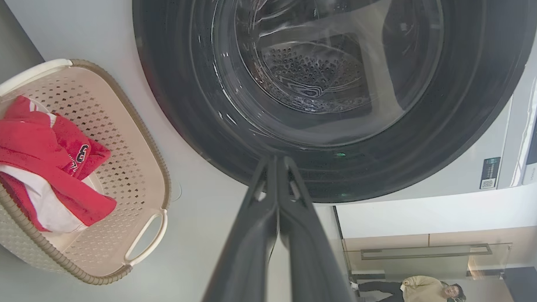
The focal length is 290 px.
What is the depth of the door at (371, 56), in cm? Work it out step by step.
True size ~ 43.5 cm
Endpoints: (139, 56), (527, 56)
Size in the image = 527 - 139 = 388 px
Distance from the camera = focal length * true size / size in the image = 290 * 43.5 / 388 = 32.5 cm
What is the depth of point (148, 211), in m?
0.45
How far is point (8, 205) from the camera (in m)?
0.25
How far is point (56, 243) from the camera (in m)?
0.38
